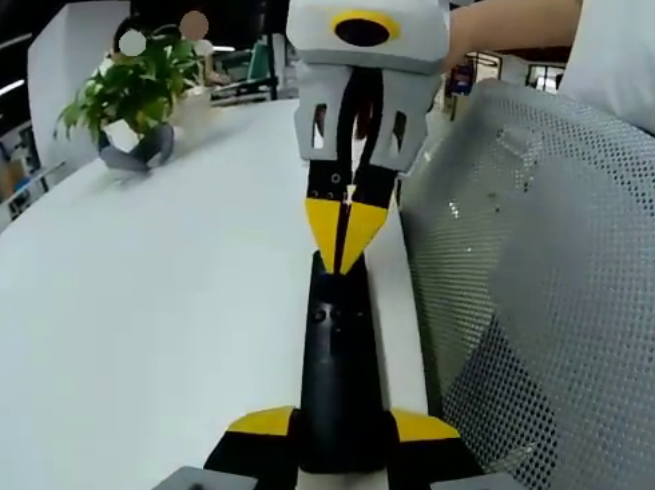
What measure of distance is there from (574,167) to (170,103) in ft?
2.24

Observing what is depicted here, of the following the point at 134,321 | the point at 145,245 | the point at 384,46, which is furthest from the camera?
the point at 145,245

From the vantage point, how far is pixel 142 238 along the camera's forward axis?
27.0 centimetres

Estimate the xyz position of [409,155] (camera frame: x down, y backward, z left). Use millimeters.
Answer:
(-52, -150, -46)

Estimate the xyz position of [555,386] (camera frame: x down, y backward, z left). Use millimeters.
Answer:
(69, -94, -115)

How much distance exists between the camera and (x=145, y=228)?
0.29m

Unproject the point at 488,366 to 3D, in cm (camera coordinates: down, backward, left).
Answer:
(7.1, -13.7, -9.6)

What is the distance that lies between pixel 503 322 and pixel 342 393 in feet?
0.34

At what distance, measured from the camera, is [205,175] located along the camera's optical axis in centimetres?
41.3

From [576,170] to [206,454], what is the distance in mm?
259

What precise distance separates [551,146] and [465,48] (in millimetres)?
92

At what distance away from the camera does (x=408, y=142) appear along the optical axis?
0.15 metres

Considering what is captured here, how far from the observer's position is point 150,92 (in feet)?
1.47

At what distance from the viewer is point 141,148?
0.51 metres

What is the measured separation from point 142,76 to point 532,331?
0.69 metres

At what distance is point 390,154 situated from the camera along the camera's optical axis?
0.15 m

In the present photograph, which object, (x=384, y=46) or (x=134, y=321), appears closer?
(x=384, y=46)

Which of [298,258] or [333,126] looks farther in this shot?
[298,258]

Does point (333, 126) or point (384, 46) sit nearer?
point (384, 46)

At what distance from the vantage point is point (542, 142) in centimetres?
14.4

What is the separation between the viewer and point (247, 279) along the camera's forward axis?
0.21m

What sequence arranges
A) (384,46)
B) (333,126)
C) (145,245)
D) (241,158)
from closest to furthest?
(384,46)
(333,126)
(145,245)
(241,158)

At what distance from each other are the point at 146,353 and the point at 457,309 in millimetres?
217
